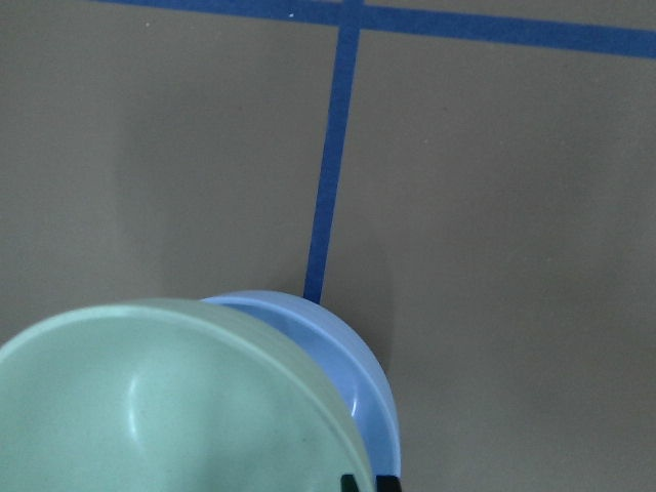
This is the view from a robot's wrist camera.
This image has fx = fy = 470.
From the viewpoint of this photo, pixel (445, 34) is 0.201 m away.
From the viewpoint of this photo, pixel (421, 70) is 0.208 m away.
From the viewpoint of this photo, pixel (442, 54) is 0.204 m away.
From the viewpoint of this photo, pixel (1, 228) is 0.313 m away.
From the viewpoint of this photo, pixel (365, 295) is 0.241 m away.
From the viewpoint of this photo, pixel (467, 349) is 0.231 m away.
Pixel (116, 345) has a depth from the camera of 0.179 m.
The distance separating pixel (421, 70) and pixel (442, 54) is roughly 0.010 m.
